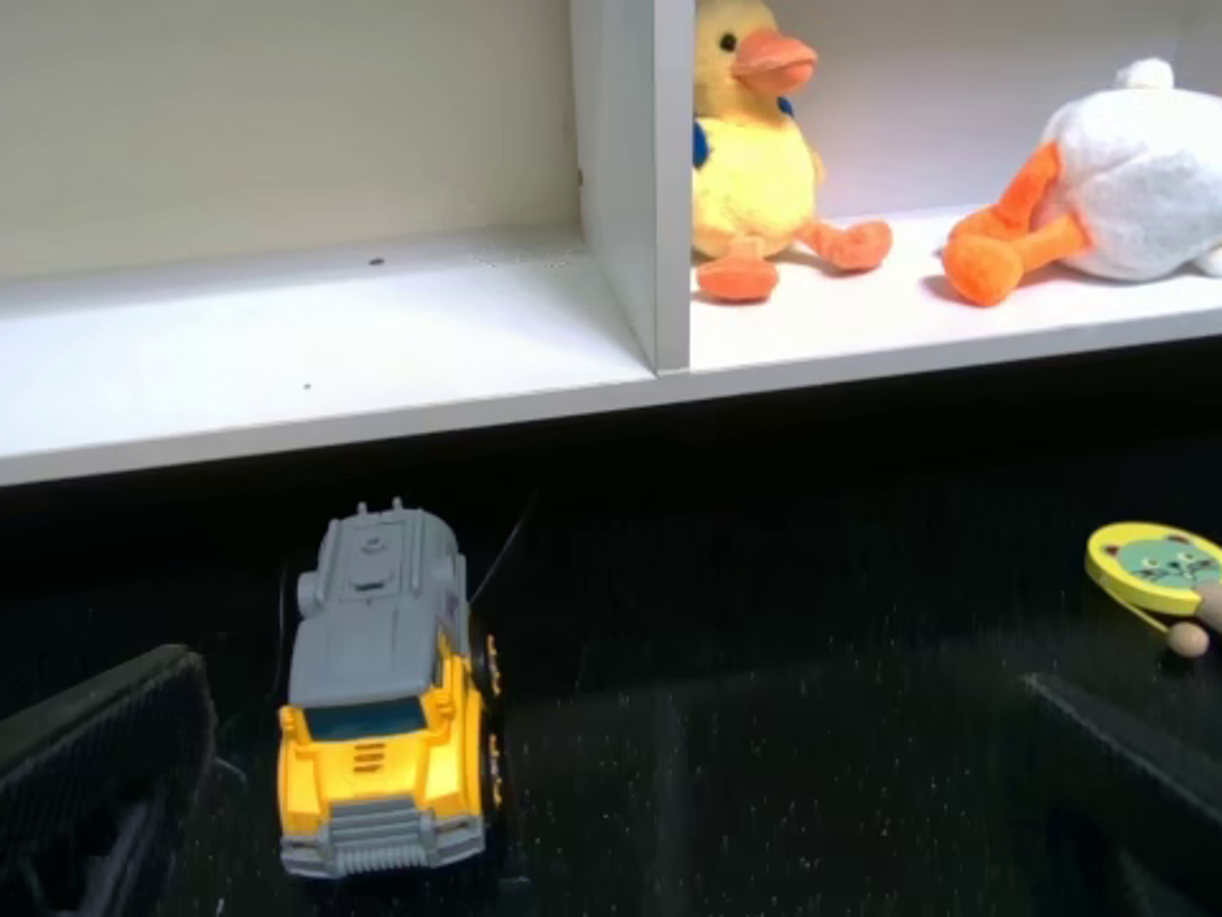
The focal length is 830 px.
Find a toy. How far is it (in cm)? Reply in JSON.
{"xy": [1169, 166], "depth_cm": 30.9}
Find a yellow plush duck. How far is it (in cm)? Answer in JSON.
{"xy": [757, 164], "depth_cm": 34.9}
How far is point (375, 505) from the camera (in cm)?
40.6
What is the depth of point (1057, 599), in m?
0.320
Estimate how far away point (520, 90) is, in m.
0.419
